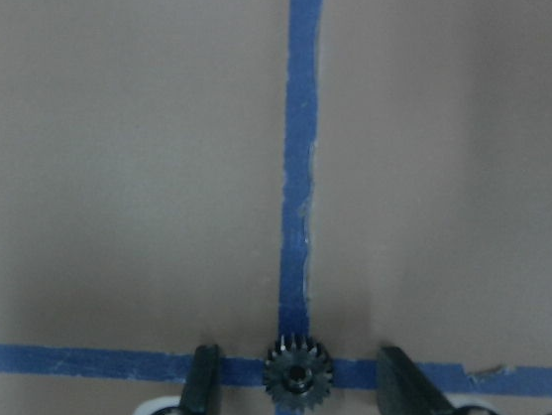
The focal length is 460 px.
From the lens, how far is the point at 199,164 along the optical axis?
5.71 inches

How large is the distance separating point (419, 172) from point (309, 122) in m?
0.04

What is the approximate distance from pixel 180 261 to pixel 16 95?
0.245 feet

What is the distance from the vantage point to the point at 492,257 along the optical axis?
146 mm

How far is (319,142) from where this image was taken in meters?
0.14

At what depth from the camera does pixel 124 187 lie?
0.15 metres

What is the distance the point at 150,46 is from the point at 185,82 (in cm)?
1.6

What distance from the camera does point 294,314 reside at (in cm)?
14.8

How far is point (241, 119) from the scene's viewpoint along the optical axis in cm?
14.3

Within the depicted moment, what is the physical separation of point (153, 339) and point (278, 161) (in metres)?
0.07

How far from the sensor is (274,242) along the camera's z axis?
147 millimetres

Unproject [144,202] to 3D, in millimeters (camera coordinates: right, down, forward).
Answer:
(-42, -2, 146)

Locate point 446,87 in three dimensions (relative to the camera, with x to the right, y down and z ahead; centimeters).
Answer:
(5.2, -3.6, 14.1)

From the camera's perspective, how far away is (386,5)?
139mm

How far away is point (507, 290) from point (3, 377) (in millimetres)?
168

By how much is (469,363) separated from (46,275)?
140mm

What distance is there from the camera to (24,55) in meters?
0.14

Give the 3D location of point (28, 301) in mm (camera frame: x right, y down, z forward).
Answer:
(-82, 31, 150)
